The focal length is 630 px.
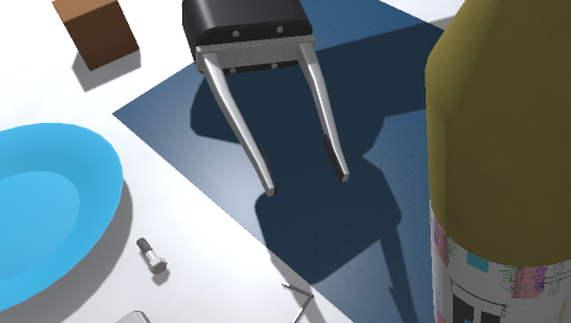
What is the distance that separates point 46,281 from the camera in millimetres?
500

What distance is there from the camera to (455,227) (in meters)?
0.28

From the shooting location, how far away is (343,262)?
1.573 ft

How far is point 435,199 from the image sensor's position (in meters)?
0.29

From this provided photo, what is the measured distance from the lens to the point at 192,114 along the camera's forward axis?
2.081 feet

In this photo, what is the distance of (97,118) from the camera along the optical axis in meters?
0.66

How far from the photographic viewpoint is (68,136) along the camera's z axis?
2.031ft

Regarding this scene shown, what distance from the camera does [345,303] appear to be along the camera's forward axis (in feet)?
1.49
